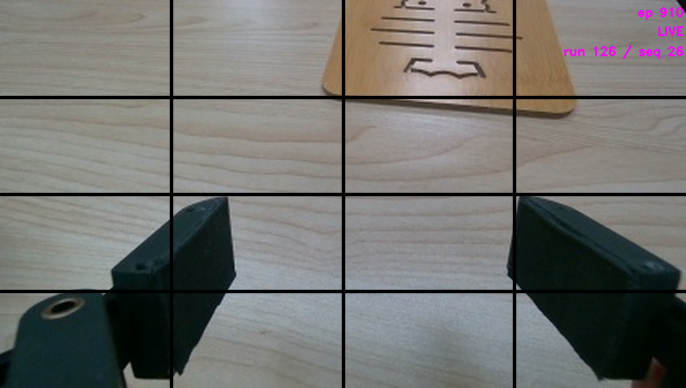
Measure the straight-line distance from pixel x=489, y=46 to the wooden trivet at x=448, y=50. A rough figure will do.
That's roughly 3 cm.
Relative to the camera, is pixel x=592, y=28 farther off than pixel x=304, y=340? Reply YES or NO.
YES
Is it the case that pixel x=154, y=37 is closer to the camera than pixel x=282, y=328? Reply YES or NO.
NO
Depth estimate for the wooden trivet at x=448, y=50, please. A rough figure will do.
22 cm or so.
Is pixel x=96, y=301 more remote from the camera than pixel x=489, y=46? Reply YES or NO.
NO
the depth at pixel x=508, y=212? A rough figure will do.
Looks like 16 cm.
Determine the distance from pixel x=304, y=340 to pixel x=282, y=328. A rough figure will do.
Looks like 1 cm.
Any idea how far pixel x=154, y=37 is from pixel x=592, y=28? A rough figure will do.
The distance is about 30 cm.
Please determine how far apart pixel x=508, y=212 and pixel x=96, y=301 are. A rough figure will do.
Around 15 cm.
